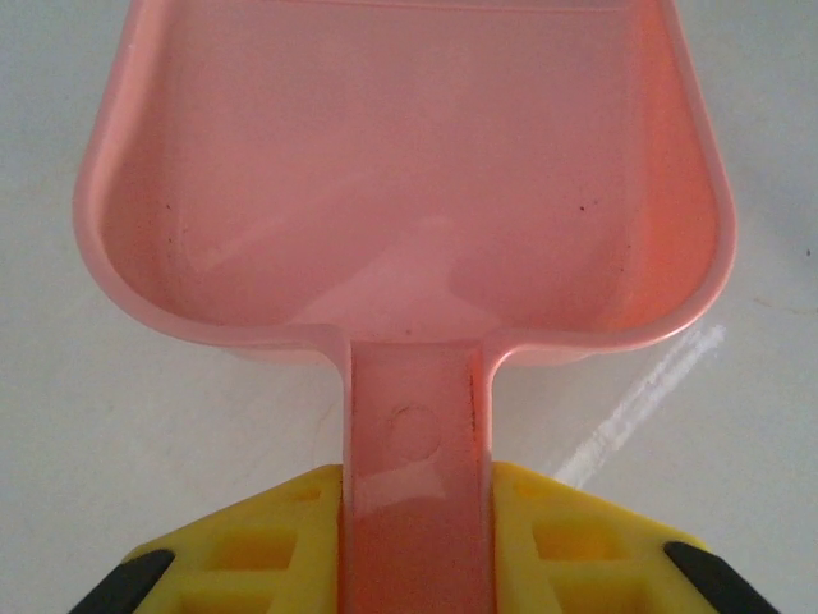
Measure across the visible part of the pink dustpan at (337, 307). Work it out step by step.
Real size: about 11.2 cm
Edge pixels: (123, 307), (706, 307)
Size in the image = 706 - 123 = 583 px
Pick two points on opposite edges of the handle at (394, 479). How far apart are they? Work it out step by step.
Real size: about 2.3 cm
Edge pixels: (344, 479), (488, 479)
Size in the image = 488 - 344 = 144 px
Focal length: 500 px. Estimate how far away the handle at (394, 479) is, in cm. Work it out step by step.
Distance from the camera = focal length * real size / size in the image = 500 * 2.3 / 144 = 8.0 cm
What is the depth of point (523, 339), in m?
0.091
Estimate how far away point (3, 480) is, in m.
0.149
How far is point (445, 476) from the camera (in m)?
0.082
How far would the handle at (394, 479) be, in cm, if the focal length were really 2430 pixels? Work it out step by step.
Distance from the camera = focal length * real size / size in the image = 2430 * 2.3 / 144 = 38.8 cm
